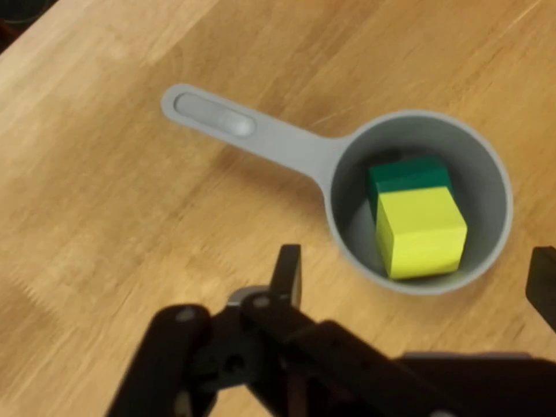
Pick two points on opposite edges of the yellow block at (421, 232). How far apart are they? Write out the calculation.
Real span ≈ 4.1 cm
Edge pixels: (417, 189), (426, 275)
Span in the image = √((426 - 417)² + (275 - 189)²) = 86 px
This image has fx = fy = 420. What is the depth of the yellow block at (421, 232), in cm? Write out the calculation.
Distance = focal length × real span / span in the image = 420 × 4.1 / 86 = 20.0 cm
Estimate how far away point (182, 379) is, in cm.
8.6
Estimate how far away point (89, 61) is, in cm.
25.4
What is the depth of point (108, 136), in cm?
24.9
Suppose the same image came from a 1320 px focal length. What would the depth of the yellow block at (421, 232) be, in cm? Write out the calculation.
Distance = focal length × real span / span in the image = 1320 × 4.1 / 86 = 62.9 cm
